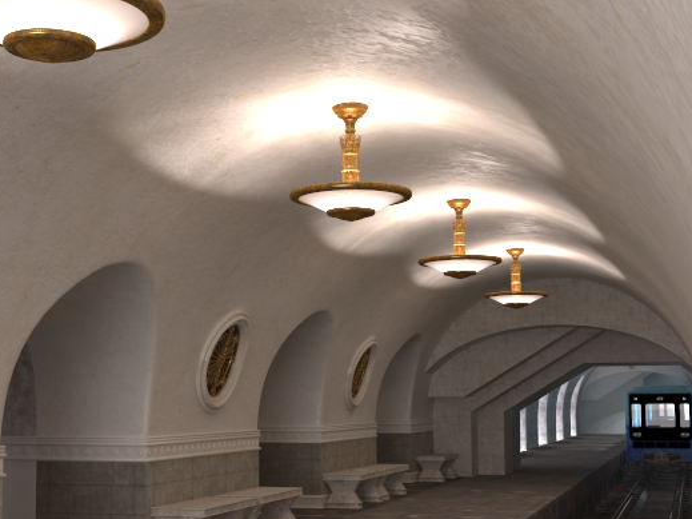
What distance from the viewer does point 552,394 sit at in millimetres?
47798

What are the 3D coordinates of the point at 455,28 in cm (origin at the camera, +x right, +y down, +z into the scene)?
(62, -130, 677)

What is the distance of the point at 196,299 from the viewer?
1241 cm

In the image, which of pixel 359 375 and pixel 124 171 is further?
pixel 359 375

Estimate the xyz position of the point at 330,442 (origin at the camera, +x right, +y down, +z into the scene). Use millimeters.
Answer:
(-249, 2819, 18172)

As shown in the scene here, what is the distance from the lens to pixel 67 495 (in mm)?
12187

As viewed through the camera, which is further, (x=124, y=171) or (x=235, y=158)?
(x=235, y=158)

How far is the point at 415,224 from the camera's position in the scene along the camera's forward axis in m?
15.6

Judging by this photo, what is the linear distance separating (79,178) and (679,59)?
22.3 ft

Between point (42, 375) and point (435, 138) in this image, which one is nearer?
point (435, 138)

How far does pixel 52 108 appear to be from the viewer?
8.00 meters

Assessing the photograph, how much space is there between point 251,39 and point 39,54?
3.05m

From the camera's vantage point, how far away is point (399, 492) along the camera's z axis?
66.6ft

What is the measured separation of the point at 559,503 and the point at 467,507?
2940 millimetres

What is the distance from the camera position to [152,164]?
31.7ft

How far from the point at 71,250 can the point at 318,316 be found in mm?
7535

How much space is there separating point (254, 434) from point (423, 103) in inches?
263

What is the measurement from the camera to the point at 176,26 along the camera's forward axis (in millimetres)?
7560

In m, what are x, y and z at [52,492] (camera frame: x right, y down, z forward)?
(-3.09, 2.45, 12.24)

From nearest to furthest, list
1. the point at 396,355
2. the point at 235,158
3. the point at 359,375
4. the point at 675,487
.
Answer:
the point at 235,158, the point at 359,375, the point at 396,355, the point at 675,487

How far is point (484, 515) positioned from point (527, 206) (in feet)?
15.4

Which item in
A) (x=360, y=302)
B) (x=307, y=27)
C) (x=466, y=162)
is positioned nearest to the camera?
(x=307, y=27)

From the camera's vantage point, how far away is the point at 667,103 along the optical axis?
12.0 ft
